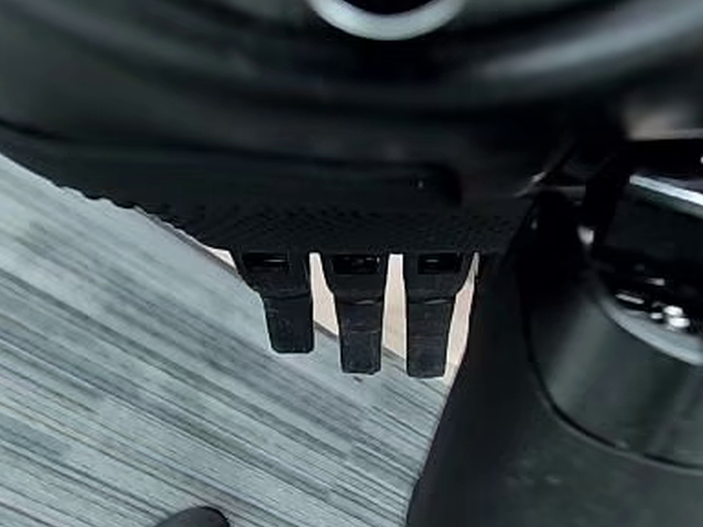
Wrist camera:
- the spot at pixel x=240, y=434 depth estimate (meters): 0.625
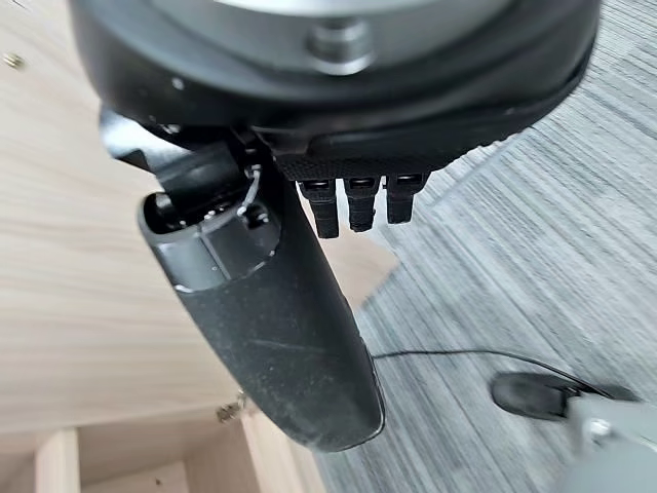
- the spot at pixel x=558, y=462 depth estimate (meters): 0.490
